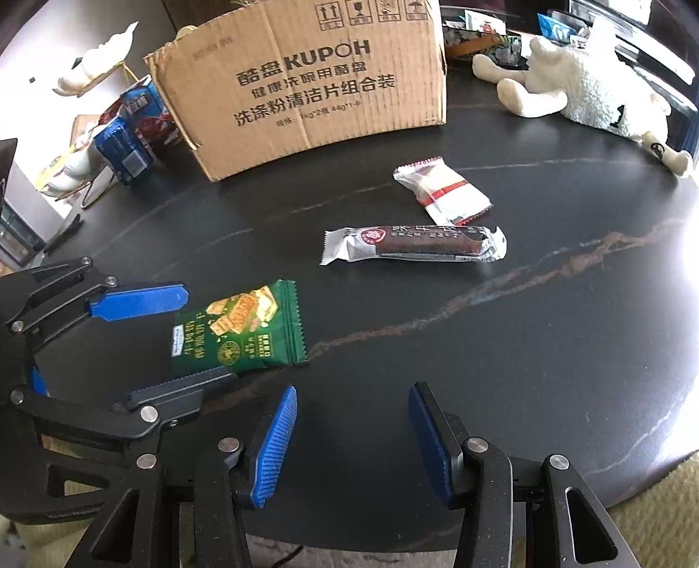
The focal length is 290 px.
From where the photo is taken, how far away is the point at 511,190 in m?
0.19

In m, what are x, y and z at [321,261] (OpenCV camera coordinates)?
(-0.017, -0.014, 0.180)

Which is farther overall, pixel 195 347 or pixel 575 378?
pixel 195 347

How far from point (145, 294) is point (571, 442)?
234 millimetres

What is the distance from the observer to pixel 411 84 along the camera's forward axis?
0.20 m

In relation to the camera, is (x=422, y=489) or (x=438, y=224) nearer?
(x=422, y=489)

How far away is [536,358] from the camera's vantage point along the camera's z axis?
0.406 ft

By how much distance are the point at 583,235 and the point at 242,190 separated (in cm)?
28.0

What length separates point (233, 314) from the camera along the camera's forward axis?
158mm

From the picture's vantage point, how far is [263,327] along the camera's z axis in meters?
0.15

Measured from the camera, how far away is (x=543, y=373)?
119 mm

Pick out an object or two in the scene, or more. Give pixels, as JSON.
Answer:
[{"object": "pale wall", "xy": [65, 37]}]

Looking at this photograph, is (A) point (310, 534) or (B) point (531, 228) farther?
(B) point (531, 228)

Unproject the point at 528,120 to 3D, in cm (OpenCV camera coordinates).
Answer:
(19.6, -18.8, 24.1)

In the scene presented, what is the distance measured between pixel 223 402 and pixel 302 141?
217 mm

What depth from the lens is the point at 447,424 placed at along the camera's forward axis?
0.08 m

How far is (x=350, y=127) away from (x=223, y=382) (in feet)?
0.73

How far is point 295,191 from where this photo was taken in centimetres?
22.3
